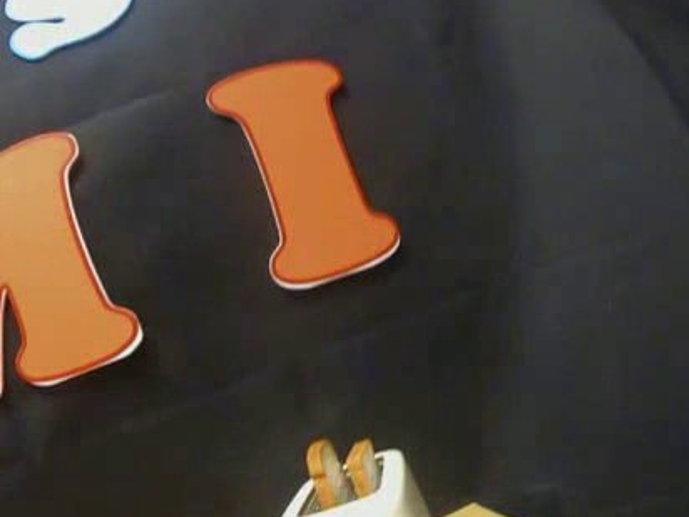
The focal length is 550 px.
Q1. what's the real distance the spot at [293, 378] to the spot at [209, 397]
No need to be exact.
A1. 0.11 m.

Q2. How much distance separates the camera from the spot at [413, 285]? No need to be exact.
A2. 0.70 m.

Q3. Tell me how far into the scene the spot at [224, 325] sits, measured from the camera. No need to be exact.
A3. 0.63 m.

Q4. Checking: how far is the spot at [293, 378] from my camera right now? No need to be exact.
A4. 0.64 m.

